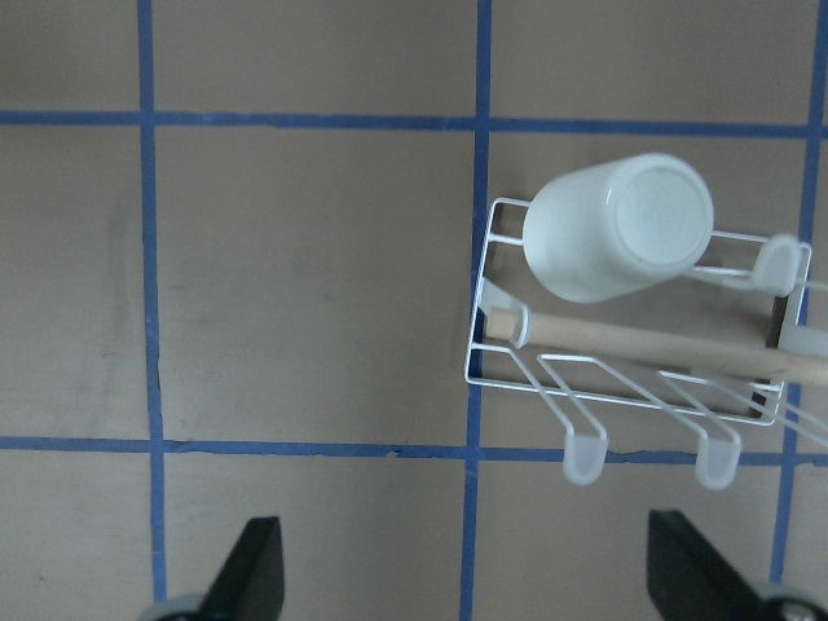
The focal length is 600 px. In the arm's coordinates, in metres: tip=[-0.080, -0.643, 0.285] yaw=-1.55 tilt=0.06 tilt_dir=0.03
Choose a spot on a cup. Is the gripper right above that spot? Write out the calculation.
Cup: pixel (613, 229)
Where the gripper would land: (434, 369)
Offset right in the image: about 0.078 m
Offset up in the image: about 0.086 m
Image right, in the arm's axes = (cos(yaw), sin(yaw)) = (cos(-1.55), sin(-1.55)) = (0.021, -1.000)
Image up, in the arm's axes = (-sin(yaw), cos(yaw)) = (1.000, 0.021)
Move = offset right * image right + offset up * image up = 0.078 * (0.021, -1.000) + 0.086 * (1.000, 0.021) = (0.088, -0.076) m
New position = tip + move = (-0.080, -0.643) + (0.088, -0.076) = (0.008, -0.719) m
Distance to move = sqrt(0.088^2 + (-0.076)^2) = 0.116 m
Lined up (within 0.02 m)? 0.116 >= 0.02, so no
